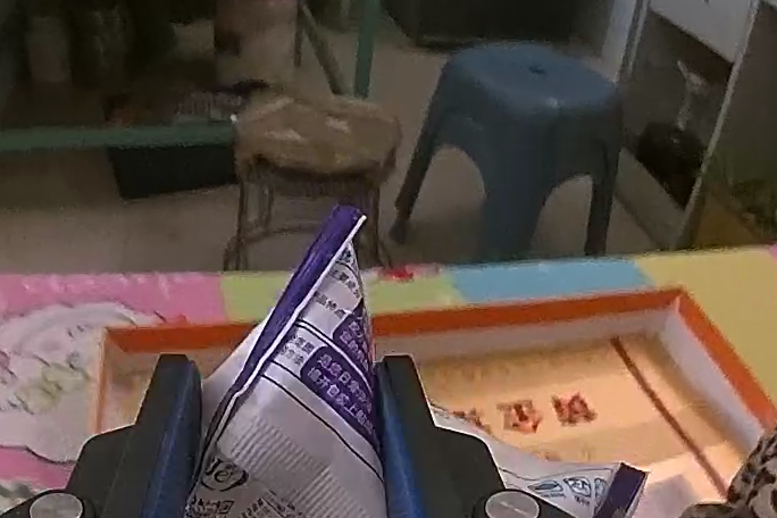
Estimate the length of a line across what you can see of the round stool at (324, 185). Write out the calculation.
True span ~ 20.2 cm
Endpoints: (238, 178), (379, 191)
Span in pixels = sqrt((379 - 238)**2 + (191 - 178)**2) = 142 px
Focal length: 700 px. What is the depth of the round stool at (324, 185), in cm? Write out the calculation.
Depth = focal length * true span / span in pixels = 700 * 20.2 / 142 = 99.6 cm
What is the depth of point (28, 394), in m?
0.30
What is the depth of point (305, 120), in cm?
105.7
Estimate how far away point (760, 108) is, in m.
1.06
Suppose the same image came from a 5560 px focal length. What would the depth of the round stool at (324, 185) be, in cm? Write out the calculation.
Depth = focal length * true span / span in pixels = 5560 * 20.2 / 142 = 790.9 cm
